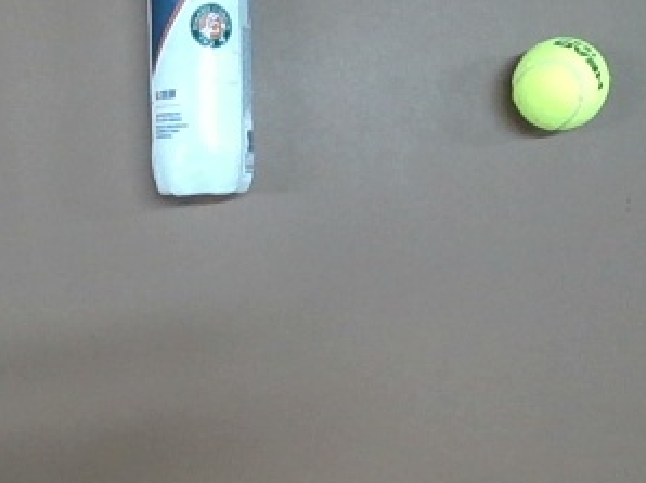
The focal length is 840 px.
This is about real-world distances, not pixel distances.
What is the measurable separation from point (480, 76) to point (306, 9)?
0.144m

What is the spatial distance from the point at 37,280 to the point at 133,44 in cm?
20.0

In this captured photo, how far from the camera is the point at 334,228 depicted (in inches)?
26.34

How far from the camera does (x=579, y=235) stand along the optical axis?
2.263 ft

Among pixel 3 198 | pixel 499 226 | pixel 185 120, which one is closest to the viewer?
pixel 185 120

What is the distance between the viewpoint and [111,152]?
0.646 meters

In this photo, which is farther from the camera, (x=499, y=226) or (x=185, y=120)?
(x=499, y=226)

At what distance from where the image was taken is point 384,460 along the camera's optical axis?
0.686 m

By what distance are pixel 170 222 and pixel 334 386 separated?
0.186m

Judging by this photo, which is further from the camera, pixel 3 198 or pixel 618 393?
pixel 618 393

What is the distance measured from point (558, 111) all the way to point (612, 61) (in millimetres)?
86

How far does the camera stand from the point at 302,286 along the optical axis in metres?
0.669

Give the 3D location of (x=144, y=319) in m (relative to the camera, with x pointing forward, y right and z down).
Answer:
(0.657, -0.143, 0.062)

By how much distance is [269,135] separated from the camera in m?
0.659

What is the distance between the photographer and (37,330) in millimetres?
648

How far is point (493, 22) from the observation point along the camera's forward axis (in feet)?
2.200

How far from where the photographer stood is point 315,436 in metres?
0.678

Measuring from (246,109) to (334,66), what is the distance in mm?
96

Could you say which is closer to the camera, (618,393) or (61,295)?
(61,295)

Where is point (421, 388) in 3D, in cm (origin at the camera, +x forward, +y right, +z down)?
(68.5, 7.8, 11.9)

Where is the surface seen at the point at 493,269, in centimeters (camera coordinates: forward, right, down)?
(68.4, 13.3, 2.3)

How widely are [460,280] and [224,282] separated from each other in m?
0.187

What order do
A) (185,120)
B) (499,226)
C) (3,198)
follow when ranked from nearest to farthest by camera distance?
(185,120) → (3,198) → (499,226)
